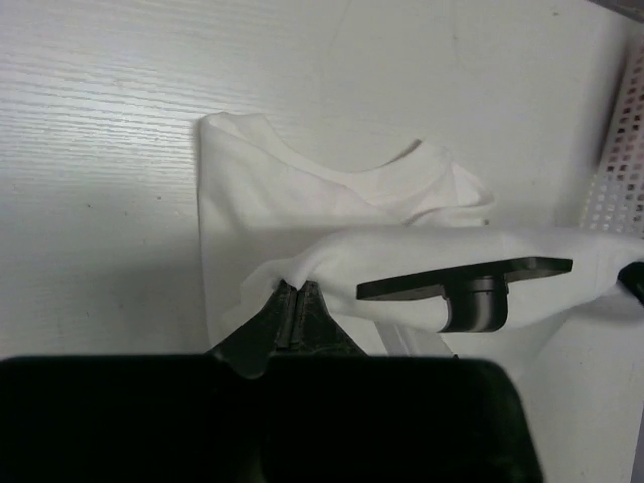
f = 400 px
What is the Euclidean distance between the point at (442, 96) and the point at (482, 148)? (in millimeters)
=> About 65 millimeters.
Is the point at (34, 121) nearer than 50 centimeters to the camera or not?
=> Yes.
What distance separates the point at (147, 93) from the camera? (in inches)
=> About 8.6 inches.
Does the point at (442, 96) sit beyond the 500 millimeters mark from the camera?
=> No.
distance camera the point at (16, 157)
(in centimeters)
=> About 19.7 centimeters.
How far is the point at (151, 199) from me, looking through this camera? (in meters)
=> About 0.229 meters.
